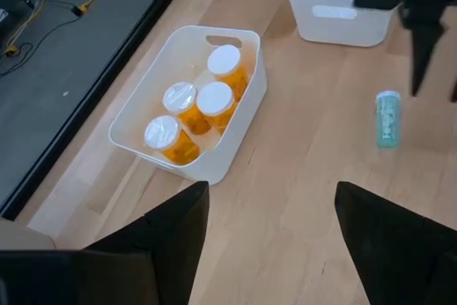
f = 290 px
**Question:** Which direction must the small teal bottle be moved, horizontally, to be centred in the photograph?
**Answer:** Left.

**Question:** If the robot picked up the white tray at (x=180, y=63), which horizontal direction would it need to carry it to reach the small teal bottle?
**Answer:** Right.

